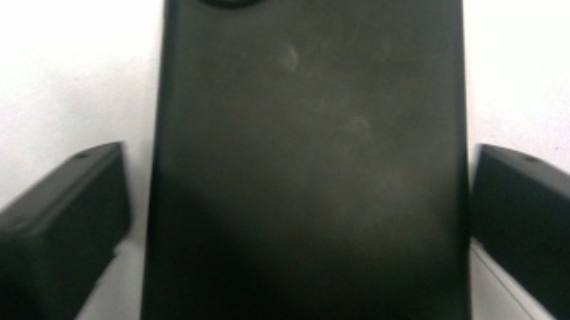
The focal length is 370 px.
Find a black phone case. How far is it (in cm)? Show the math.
Location: (306, 248)
Edge pixels: (156, 142), (465, 142)
Span in pixels = 465 − 156 = 309 px
Actual span ≈ 7.3 cm
Depth = focal length × actual span ÷ span in pixels = 370 × 7.3 ÷ 309 = 8.7 cm
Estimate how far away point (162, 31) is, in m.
0.102
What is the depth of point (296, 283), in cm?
8.4
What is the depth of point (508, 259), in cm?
7.6
